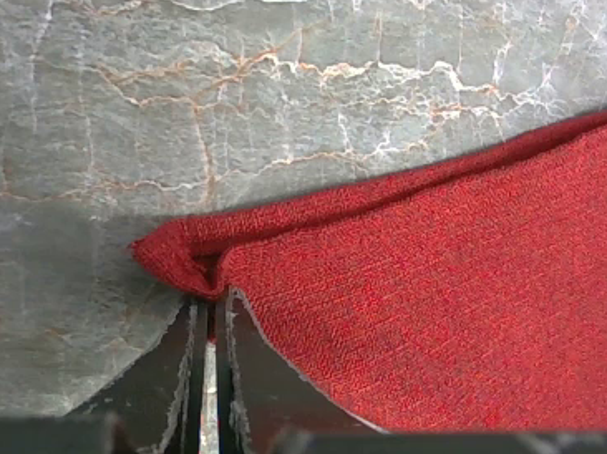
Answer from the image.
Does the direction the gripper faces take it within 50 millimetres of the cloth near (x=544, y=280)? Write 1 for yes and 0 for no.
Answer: 0
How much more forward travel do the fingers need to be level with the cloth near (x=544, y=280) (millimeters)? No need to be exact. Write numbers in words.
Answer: thirty-eight millimetres
